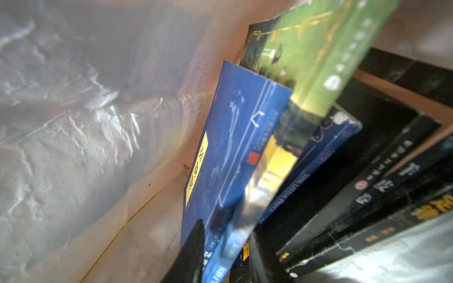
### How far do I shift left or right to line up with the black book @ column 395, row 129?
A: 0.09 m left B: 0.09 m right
B

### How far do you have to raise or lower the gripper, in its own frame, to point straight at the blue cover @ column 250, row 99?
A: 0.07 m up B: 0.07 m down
A

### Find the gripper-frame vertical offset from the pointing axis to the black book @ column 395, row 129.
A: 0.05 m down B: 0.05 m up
B

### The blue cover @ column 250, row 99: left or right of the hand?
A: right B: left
A

